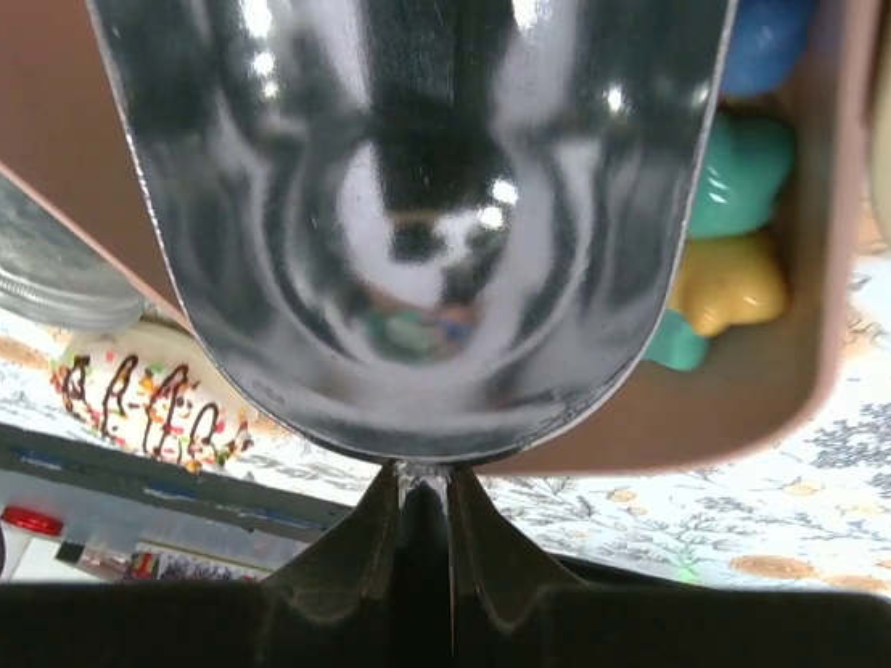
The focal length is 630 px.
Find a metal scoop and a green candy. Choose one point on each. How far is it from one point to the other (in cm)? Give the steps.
Metal scoop: pixel (418, 202), depth: about 8.4 cm
Green candy: pixel (750, 152), depth: about 10.4 cm
Offset in the image plane: about 5.6 cm
Depth offset = 10.4 - 8.4 = 2.0 cm
Distance = sqrt(offset in the image plane^2 + depth offset^2) = sqrt(5.6^2 + 2.0^2) = 5.9 cm
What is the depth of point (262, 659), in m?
0.03
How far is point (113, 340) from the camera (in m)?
0.20
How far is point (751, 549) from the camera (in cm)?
29.5
